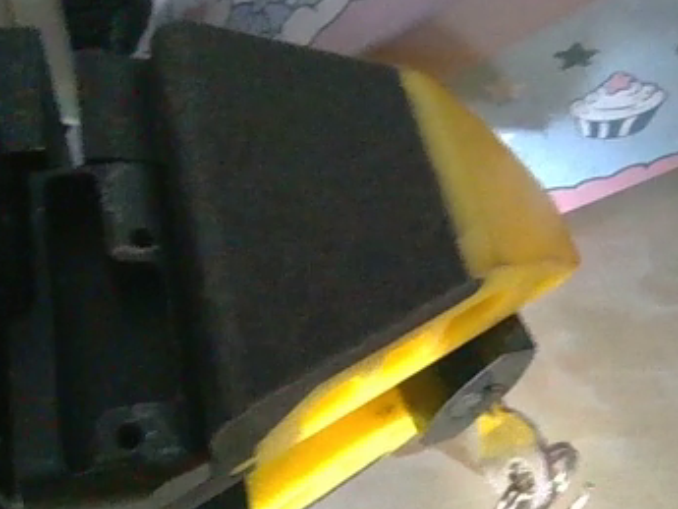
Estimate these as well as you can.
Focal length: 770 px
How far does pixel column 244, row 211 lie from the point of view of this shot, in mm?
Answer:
about 90mm
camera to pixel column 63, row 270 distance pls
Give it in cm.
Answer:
about 10cm
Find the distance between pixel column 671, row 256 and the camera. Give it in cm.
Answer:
about 16cm
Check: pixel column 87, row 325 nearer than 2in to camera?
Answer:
no
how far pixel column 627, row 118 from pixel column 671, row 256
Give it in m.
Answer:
about 0.04m
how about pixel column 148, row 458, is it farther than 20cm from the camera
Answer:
no
